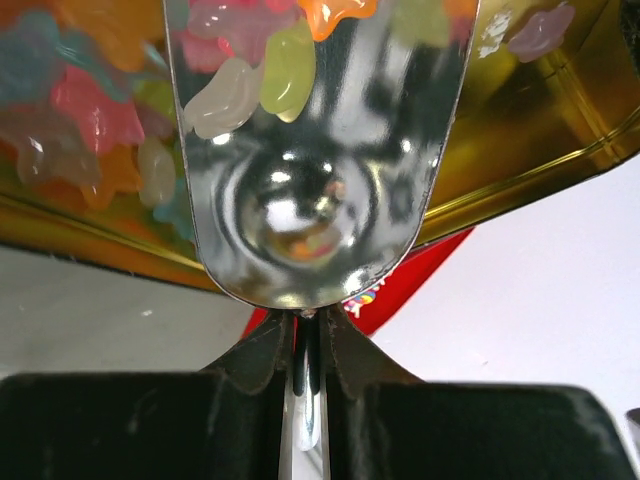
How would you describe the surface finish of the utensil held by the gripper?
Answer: It is smooth, polished and reflective.
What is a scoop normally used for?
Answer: It is used for picking up and moving loose items such as sweets or grains.
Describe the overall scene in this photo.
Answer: A black gripper holds a shiny metal scoop carrying a few colourful, glossy gummy-like pieces. Behind it is a gold-coloured container with more of these pieces in it. Something red and a pale surface are visible below the container.
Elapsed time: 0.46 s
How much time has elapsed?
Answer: 0.46 s
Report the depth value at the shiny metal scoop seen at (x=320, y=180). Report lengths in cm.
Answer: The shiny metal scoop seen at (x=320, y=180) has a depth from the camera of 12.2 centimeters.
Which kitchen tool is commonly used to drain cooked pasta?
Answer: A colander
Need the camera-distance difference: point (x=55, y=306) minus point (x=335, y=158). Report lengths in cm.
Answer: How much farther point (x=55, y=306) is than point (x=335, y=158) from the camera: 4.9 centimeters.
